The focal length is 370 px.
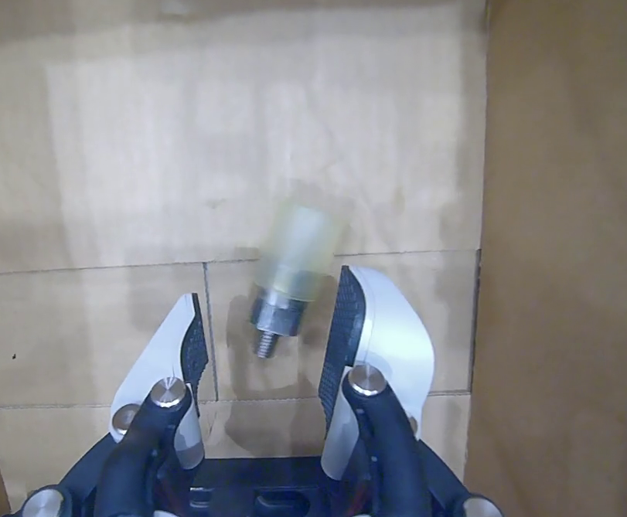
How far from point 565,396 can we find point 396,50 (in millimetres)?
133

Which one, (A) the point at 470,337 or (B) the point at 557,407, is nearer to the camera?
(B) the point at 557,407

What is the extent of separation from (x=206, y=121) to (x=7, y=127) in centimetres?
8.0

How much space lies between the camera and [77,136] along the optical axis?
0.138 m

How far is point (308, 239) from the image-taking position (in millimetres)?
143

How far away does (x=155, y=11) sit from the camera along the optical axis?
0.135m

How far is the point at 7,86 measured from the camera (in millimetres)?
132

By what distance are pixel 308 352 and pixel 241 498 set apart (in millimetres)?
66

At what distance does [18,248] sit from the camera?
14.0 cm

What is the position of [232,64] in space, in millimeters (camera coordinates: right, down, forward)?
(-31, -72, 141)

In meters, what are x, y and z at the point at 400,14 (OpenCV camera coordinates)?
(0.033, -0.091, 0.147)

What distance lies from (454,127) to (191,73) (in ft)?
0.344

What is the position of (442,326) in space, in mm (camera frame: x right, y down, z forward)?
(56, 32, 171)

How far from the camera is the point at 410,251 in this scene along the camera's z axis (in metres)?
0.163

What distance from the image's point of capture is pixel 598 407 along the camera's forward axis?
0.367 ft

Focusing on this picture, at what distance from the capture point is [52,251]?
142 millimetres

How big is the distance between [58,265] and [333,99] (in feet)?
0.426

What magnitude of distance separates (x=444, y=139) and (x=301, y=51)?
66 millimetres

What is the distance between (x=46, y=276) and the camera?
0.144 m
